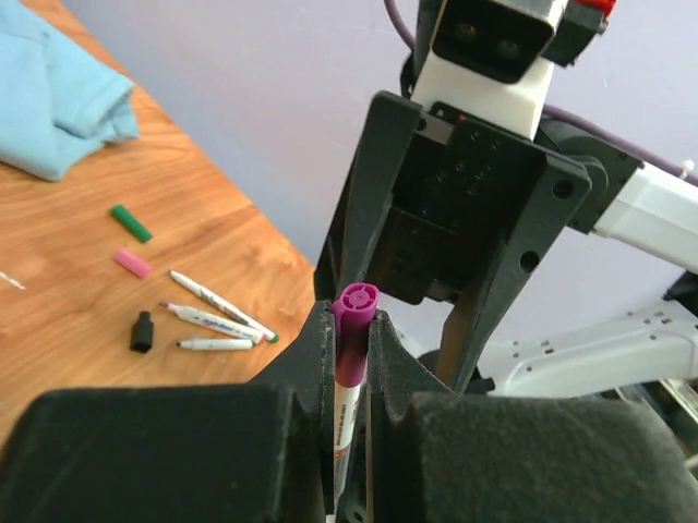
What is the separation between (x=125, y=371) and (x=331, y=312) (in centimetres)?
24.0

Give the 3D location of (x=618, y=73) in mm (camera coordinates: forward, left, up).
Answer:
(561, -350, 256)

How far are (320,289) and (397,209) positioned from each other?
0.181 ft

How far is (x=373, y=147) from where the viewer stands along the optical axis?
0.574 feet

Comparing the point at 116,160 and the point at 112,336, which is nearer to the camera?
the point at 112,336

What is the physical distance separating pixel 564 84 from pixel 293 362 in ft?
2.06

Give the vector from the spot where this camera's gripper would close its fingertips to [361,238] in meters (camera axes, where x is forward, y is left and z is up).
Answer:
(0.025, -0.003, 0.030)

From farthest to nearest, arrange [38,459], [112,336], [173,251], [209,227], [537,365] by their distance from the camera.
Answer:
[209,227] > [173,251] > [537,365] > [112,336] > [38,459]

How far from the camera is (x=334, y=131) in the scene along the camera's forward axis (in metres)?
0.64

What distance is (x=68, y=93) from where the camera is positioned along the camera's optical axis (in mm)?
411

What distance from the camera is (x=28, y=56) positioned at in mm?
384

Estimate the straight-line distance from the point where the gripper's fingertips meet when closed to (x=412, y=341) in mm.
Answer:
621

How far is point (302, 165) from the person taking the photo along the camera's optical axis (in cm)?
65.8

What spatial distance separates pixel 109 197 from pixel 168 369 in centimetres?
18.8

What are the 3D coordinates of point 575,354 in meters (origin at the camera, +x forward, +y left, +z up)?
(0.379, -0.197, -0.080)

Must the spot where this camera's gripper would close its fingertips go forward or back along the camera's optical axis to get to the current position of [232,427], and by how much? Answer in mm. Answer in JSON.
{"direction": "back", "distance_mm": 117}

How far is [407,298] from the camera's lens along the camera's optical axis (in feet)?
0.76

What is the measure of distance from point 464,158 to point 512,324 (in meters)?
0.59

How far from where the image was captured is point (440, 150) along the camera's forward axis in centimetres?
18.1

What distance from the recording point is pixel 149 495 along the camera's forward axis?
29 mm

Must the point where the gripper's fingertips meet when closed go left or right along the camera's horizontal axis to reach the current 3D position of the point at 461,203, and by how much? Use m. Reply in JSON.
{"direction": "right", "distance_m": 0.049}

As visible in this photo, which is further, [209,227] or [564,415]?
[209,227]

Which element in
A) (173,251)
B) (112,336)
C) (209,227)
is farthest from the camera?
(209,227)

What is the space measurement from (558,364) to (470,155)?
0.27 m

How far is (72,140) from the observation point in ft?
1.29

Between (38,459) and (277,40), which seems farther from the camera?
(277,40)

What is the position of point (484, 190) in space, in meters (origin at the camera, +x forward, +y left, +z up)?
(0.190, -0.058, 0.034)
